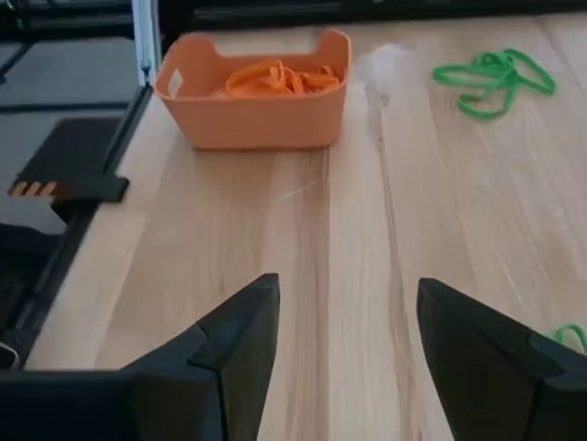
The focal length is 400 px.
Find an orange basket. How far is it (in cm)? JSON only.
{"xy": [281, 121], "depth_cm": 30.8}
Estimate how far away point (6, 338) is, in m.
0.236
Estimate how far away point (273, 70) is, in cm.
34.2
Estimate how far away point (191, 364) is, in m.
0.059
